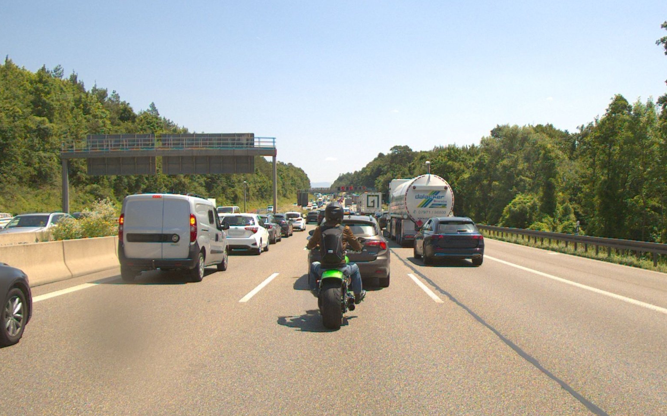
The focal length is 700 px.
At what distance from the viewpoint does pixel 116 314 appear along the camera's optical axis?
34.9 feet

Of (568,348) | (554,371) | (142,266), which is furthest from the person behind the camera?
(142,266)

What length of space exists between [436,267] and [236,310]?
10.5m

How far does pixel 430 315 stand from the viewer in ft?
35.0

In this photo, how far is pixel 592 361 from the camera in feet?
23.9

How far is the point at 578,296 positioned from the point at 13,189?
241ft

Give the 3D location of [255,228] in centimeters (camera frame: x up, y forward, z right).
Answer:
(-72, 2582, -286)

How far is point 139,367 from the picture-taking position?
22.9ft

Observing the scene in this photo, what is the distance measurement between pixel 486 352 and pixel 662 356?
192 centimetres

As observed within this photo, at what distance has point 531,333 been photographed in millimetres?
8976

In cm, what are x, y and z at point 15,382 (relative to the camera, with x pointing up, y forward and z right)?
(-151, 645, -287)

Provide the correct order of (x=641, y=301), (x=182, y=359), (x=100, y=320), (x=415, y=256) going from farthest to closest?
(x=415, y=256)
(x=641, y=301)
(x=100, y=320)
(x=182, y=359)

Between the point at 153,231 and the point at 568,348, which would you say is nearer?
the point at 568,348

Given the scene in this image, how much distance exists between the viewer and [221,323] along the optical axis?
32.4 ft

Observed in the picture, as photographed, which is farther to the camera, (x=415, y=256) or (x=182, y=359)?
(x=415, y=256)

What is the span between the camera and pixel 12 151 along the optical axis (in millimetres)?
73513

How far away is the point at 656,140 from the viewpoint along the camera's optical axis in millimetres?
44710

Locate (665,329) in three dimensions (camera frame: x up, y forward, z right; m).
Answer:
(-1.60, 9.41, 4.59)

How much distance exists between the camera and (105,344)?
8318 mm

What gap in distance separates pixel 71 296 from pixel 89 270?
4431 millimetres

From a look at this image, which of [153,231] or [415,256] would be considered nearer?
[153,231]

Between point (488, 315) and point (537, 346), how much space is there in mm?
2438

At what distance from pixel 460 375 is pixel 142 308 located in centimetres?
630
